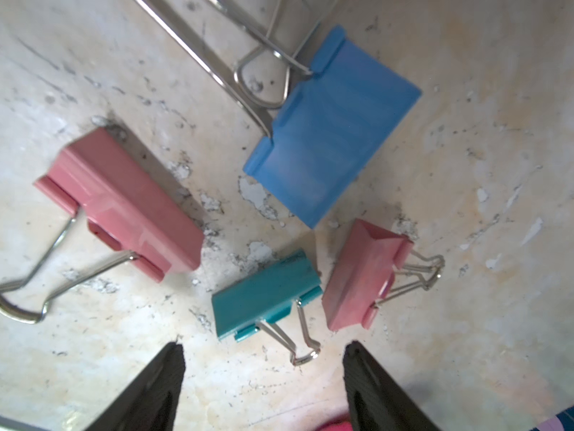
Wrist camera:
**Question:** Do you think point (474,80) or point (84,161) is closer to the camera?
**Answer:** Point (84,161).

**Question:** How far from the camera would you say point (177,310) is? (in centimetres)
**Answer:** ~11.1 centimetres.

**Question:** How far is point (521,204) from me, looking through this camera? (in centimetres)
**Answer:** ~15.6 centimetres.

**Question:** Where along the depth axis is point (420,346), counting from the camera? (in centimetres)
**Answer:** ~19.5 centimetres.

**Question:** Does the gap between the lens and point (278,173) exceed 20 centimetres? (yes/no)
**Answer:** No.

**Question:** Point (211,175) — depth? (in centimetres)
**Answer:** ~9.0 centimetres.

